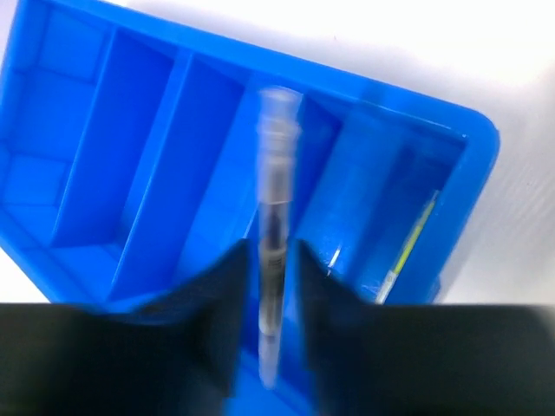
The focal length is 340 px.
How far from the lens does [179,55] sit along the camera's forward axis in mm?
251

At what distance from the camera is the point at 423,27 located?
0.660 feet

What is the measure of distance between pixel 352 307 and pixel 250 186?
180 mm

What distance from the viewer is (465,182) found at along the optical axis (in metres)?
0.116

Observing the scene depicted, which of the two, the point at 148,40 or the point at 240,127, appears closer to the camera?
the point at 148,40

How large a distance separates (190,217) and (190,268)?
4.3 centimetres

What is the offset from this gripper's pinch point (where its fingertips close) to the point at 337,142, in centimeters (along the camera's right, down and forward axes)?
(3.9, -5.9, 6.7)

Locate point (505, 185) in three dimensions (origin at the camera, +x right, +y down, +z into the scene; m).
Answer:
(0.117, -0.010, 0.180)

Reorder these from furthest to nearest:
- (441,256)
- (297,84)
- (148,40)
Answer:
(148,40)
(297,84)
(441,256)

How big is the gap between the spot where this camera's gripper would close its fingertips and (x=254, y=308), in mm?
109

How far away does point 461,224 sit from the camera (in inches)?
4.57

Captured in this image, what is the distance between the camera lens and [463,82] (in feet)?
0.624

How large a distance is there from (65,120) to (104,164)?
0.079 m

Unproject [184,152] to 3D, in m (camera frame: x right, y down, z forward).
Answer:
(-0.069, -0.036, 0.233)

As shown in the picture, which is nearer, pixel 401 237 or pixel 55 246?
pixel 401 237

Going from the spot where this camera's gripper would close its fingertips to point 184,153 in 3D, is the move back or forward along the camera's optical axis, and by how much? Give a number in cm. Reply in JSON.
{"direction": "forward", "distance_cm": 8.4}

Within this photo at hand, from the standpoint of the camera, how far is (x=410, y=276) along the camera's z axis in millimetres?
124

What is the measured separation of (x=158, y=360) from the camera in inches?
2.41

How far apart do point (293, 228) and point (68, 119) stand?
9.61 inches

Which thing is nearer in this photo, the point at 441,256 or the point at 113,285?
the point at 441,256

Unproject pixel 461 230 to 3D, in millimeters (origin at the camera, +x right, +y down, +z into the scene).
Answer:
(61, 9, 116)

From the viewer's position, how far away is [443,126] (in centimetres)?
11.9

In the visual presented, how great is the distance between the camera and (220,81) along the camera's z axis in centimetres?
23.2

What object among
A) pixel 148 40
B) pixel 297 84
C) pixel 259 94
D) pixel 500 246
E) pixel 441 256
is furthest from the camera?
pixel 259 94

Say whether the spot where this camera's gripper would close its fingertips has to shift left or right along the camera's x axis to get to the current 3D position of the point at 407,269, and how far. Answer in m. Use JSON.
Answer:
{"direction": "right", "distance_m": 0.051}

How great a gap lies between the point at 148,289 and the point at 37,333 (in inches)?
9.81

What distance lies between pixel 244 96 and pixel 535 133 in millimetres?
182
